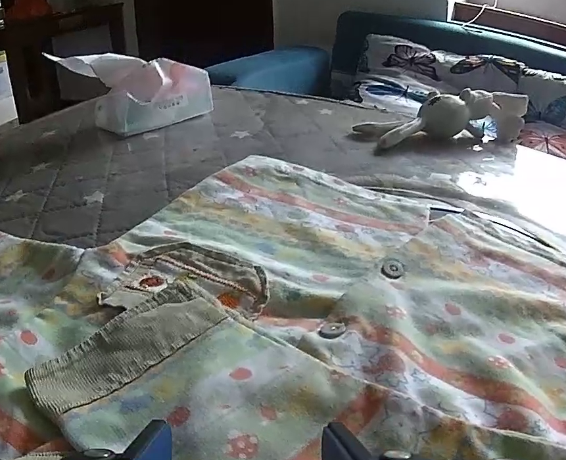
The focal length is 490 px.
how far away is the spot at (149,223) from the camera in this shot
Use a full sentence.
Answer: The camera is separated from the spot at (149,223) by 327 mm.
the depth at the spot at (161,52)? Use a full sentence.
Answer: Seen from the camera, the spot at (161,52) lies at a depth of 2612 mm.
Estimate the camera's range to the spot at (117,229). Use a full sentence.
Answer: The estimated depth of the spot at (117,229) from the camera is 334 mm.
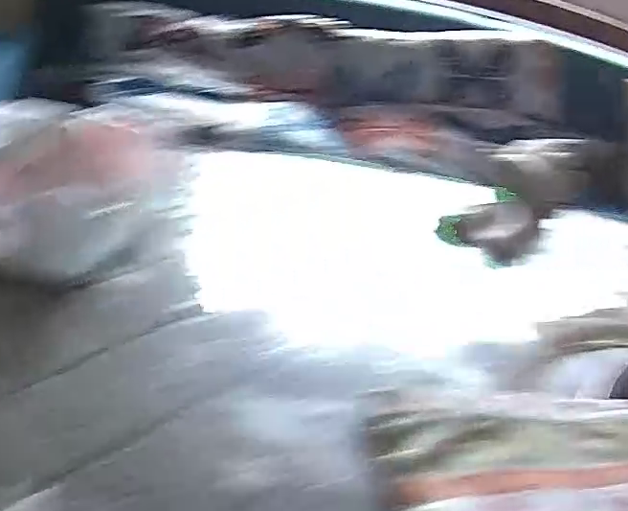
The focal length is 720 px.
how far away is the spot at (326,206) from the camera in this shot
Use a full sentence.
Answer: The camera is separated from the spot at (326,206) by 501 mm.
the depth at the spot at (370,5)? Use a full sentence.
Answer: Seen from the camera, the spot at (370,5) lies at a depth of 1734 mm.
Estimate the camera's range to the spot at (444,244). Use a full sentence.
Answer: The estimated depth of the spot at (444,244) from the camera is 482 mm.
